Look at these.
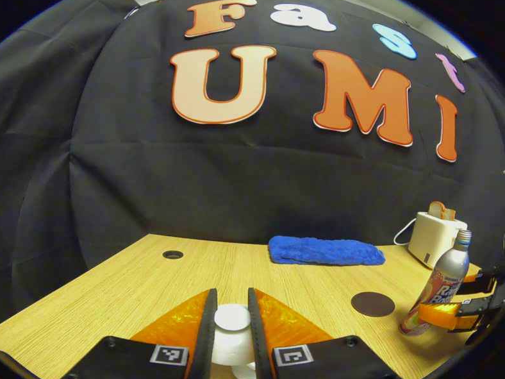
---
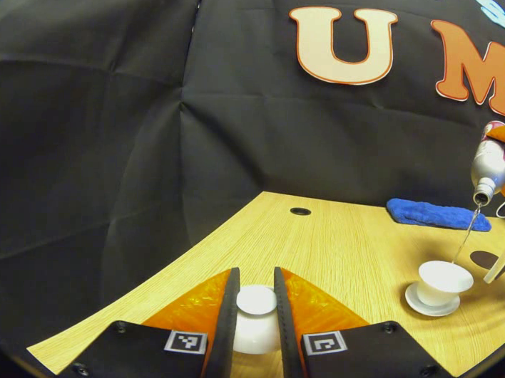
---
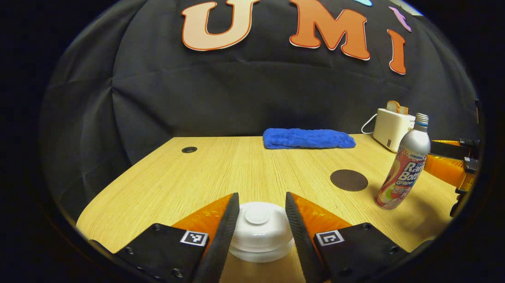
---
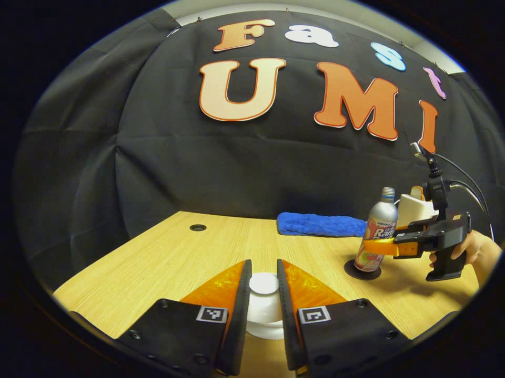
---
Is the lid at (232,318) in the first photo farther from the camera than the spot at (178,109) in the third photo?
no

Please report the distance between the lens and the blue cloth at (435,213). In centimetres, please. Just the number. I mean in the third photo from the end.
51.1

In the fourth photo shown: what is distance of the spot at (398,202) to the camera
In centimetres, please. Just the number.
53.8

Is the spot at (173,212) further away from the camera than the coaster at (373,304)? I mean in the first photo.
yes

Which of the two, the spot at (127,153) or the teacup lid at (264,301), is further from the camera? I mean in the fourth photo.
spot at (127,153)

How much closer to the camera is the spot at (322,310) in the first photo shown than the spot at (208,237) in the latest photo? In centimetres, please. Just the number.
19.5

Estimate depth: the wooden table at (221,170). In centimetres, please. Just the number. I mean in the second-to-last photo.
39.1

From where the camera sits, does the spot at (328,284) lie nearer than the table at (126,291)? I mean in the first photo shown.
no

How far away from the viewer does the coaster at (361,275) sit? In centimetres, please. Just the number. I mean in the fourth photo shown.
26.4

